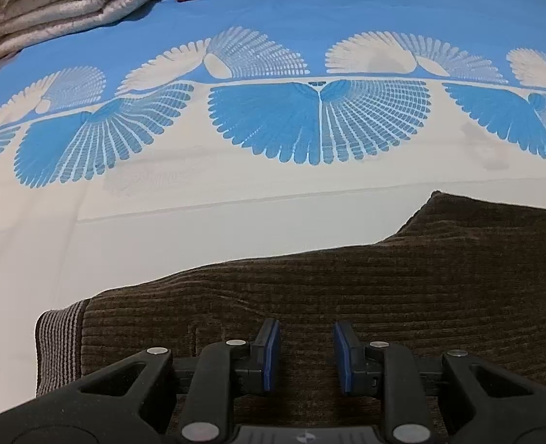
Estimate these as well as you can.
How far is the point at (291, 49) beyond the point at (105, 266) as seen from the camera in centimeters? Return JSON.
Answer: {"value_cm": 19.4}
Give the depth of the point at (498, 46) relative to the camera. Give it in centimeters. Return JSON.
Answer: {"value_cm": 48.7}
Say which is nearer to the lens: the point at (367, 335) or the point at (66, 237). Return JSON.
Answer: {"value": "point at (367, 335)"}
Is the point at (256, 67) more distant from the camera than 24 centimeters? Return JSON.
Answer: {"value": true}
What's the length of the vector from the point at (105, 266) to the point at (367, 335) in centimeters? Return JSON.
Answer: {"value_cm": 21.6}
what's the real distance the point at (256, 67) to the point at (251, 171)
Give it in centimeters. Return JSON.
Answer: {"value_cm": 19.8}
